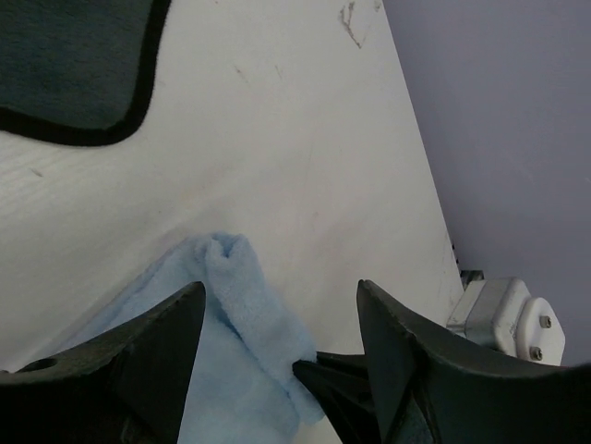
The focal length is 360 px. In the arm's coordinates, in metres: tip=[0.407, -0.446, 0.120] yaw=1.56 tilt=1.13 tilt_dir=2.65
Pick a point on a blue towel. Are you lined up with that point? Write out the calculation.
Blue towel: pixel (247, 398)
Going straight down, the gripper lands at: (175, 275)
Error right in the picture ≈ 0.054 m
Error up in the picture ≈ -0.084 m
Picture right, in the arm's axes = (cos(yaw), sin(yaw)) = (cos(1.56), sin(1.56)) = (0.011, 1.000)
Picture up, in the arm's axes = (-sin(yaw), cos(yaw)) = (-1.000, 0.011)
Move = error right × picture right + error up × picture up = 0.054 × (0.011, 1.000) + (-0.084) × (-1.000, 0.011) = (0.085, 0.053) m
Goal = tip + move = (0.407, -0.446) + (0.085, 0.053) = (0.492, -0.393) m
Length of the move = √(0.085² + 0.053²) = 0.100 m
Lined up (within 0.02 m)? 0.100 ≥ 0.02, so no
